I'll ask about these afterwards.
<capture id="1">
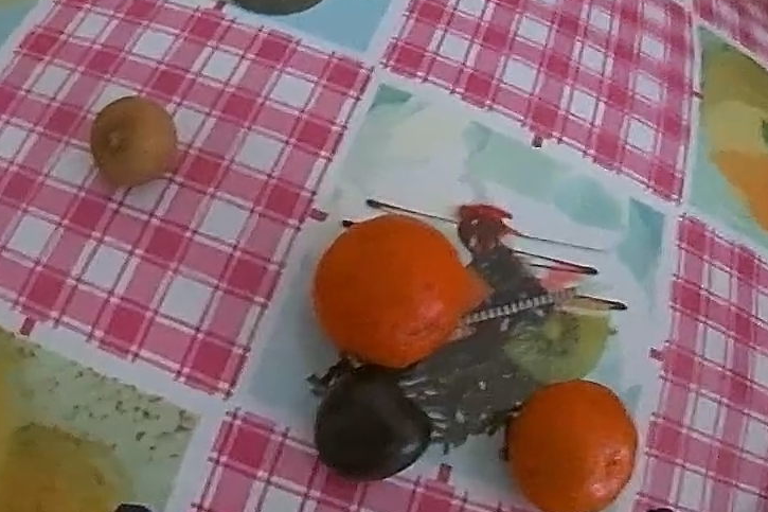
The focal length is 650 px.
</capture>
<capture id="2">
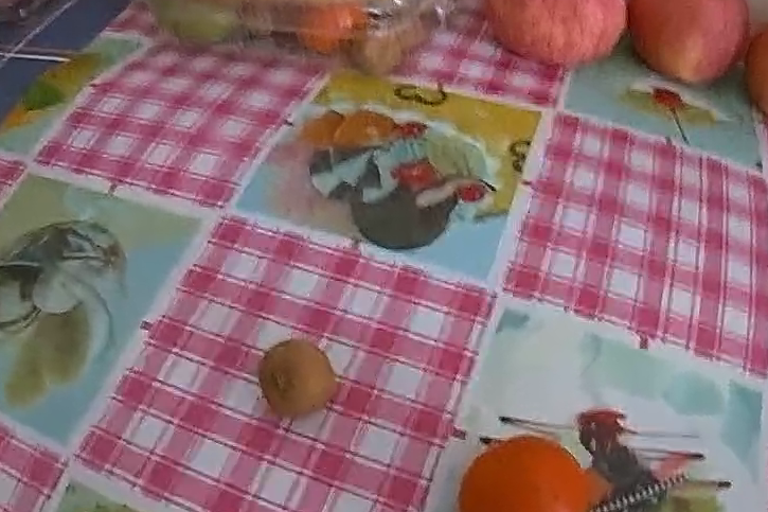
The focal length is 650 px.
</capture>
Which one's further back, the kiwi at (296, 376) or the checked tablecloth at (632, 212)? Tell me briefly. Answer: I'd go with the checked tablecloth.
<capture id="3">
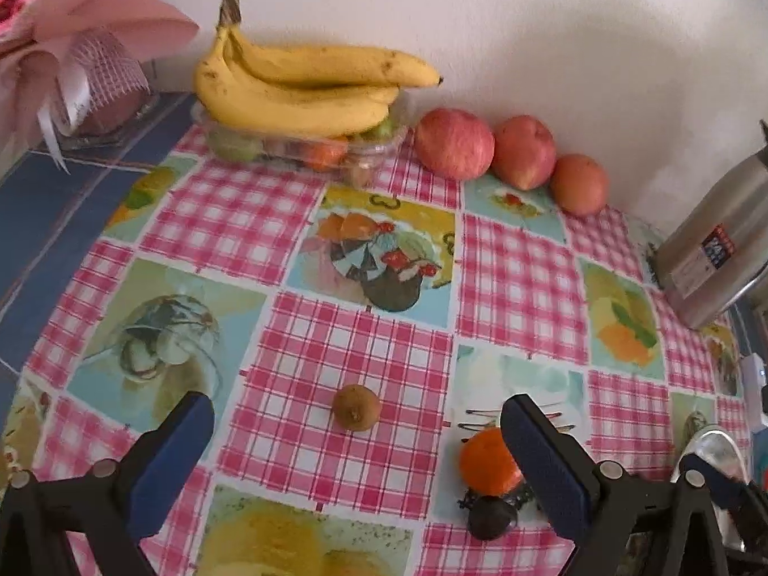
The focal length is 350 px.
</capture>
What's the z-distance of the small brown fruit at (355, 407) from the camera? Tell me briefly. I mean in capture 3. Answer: 17.5 cm or so.
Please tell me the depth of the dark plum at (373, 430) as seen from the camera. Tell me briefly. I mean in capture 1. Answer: 15.5 cm from the camera.
